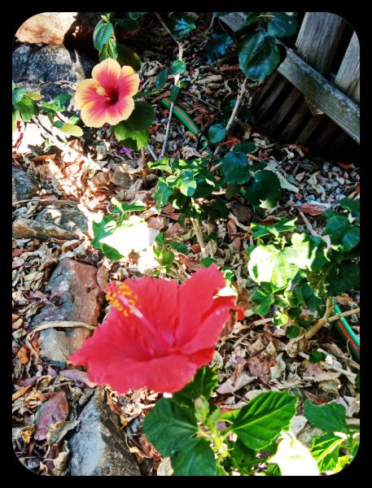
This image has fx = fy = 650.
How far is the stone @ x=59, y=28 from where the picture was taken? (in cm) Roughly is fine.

About 195cm

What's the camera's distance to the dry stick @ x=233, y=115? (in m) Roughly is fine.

About 1.52m

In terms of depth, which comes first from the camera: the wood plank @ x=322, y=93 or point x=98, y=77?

Point x=98, y=77

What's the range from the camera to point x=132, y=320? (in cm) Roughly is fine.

About 96cm

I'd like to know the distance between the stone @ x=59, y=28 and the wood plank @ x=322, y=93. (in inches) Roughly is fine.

About 33in

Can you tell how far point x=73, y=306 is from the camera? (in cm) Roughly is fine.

About 148cm

